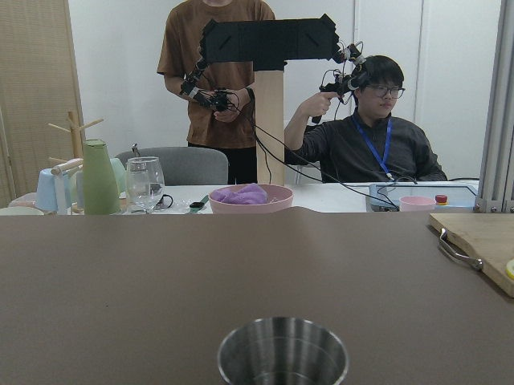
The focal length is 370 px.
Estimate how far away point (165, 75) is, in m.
1.633
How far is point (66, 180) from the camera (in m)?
0.837
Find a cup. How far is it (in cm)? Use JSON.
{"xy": [316, 348], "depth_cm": 30.1}
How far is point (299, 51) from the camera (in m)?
1.171
